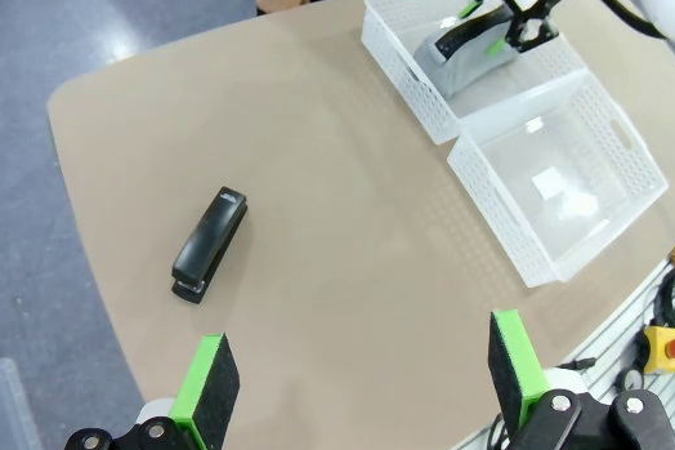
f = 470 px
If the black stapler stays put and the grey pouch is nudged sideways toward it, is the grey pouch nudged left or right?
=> Left
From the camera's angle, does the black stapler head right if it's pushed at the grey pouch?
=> Yes
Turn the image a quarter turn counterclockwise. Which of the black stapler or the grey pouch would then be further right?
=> The black stapler
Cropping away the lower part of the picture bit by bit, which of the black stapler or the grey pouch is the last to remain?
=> The grey pouch
